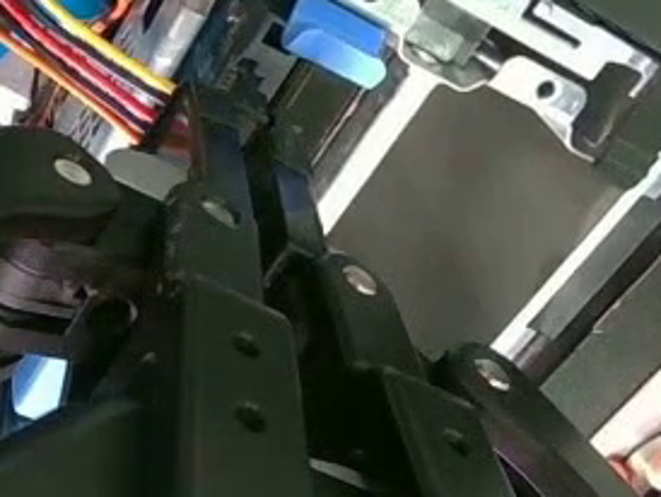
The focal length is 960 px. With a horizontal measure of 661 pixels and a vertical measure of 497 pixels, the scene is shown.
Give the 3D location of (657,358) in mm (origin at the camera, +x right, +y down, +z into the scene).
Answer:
(58, 20, 185)

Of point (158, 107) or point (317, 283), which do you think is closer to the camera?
point (317, 283)

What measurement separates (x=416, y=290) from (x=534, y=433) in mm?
130

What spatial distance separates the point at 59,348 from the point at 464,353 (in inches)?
2.10

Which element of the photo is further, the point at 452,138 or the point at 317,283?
the point at 452,138

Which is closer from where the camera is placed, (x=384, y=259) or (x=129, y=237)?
(x=129, y=237)

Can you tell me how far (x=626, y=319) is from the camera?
17.9 centimetres

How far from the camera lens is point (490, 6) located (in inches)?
5.77

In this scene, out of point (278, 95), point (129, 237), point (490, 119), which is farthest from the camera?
point (490, 119)

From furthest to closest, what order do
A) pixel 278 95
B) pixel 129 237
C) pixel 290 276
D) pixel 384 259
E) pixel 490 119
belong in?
pixel 384 259 > pixel 490 119 > pixel 278 95 > pixel 290 276 > pixel 129 237

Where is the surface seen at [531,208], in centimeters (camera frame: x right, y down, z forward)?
(4.1, -0.8, 20.8)

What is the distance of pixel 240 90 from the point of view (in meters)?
0.161

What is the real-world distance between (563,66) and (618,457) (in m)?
0.343

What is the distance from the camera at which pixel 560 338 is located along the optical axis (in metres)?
0.184

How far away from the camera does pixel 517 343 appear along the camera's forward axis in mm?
187

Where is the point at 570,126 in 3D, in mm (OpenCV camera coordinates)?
(41, -21, 174)

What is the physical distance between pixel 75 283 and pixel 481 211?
0.141 m

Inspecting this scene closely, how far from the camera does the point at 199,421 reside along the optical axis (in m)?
0.081

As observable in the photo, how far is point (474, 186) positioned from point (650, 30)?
0.318 ft

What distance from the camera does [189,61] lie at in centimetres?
16.3

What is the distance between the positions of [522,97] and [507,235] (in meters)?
0.051

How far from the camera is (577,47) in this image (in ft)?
0.503

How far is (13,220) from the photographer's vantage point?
0.099 m
